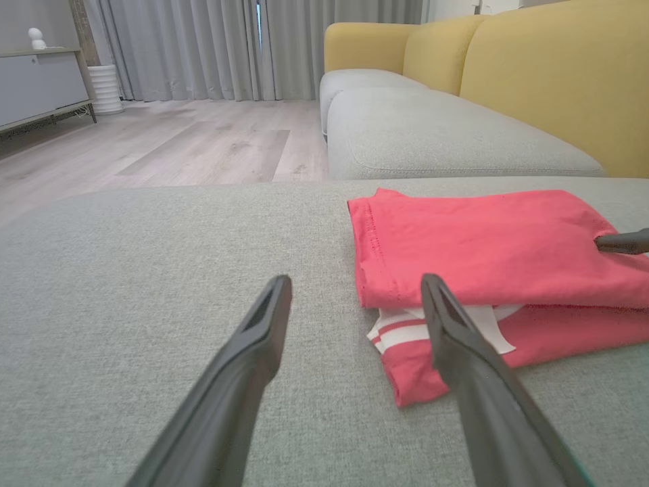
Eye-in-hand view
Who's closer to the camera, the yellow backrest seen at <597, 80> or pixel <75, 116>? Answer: The yellow backrest seen at <597, 80>.
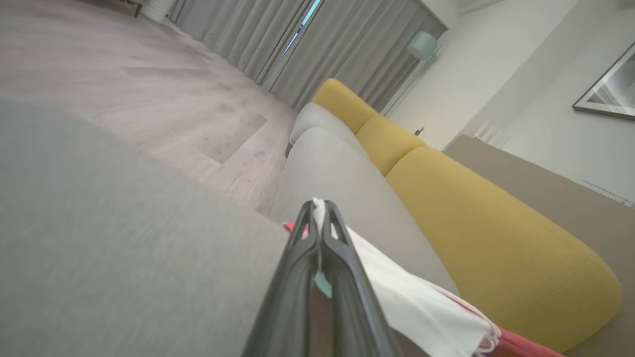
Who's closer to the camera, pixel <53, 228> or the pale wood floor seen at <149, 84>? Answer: Pixel <53, 228>.
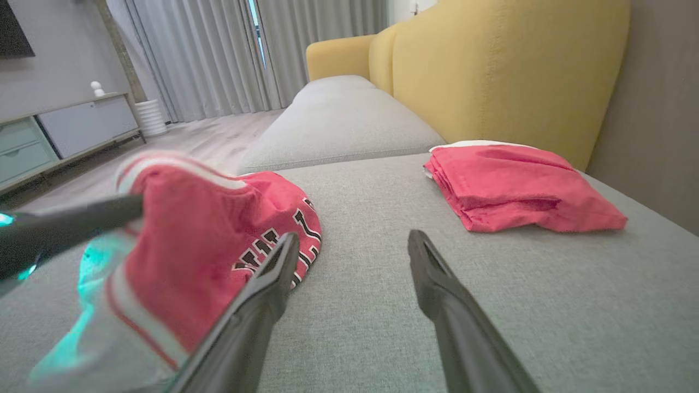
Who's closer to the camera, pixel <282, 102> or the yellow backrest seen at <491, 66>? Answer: The yellow backrest seen at <491, 66>.
